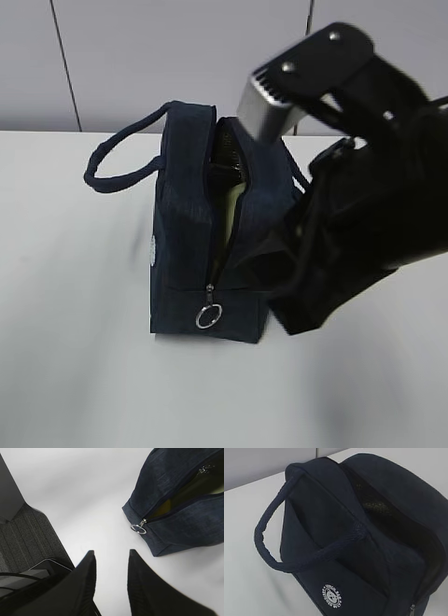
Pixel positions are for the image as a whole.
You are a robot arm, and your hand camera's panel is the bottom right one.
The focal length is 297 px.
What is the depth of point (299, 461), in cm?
70.0
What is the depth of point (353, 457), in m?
0.384
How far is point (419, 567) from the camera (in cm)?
28.8
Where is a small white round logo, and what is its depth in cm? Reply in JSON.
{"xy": [332, 595], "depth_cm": 37.5}
